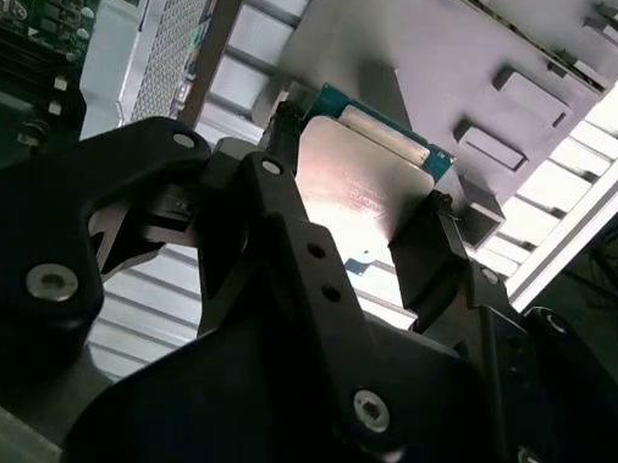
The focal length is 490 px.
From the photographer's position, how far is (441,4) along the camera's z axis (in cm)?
31.7

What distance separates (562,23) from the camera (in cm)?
32.0

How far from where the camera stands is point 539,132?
36.3cm

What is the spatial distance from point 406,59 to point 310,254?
0.293 m

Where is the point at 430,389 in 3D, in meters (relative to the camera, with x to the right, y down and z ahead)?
(0.020, 0.026, 0.079)

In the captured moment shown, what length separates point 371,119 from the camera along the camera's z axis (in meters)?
0.133

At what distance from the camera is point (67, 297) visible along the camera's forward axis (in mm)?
63

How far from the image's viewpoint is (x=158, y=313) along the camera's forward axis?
1.646ft

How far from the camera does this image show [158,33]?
0.689 ft

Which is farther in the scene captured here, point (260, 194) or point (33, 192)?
point (260, 194)

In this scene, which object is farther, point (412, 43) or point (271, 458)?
point (412, 43)

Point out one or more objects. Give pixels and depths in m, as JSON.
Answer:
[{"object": "cpu", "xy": [358, 186], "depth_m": 0.142}]

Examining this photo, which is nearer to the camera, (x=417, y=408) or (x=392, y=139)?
(x=417, y=408)

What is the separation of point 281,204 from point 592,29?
32.7cm

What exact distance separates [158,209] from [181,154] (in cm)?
1.3

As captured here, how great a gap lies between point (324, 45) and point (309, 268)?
0.292 m

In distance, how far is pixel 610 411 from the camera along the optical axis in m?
0.089

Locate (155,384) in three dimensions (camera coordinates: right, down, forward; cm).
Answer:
(-1.9, 1.9, 6.2)
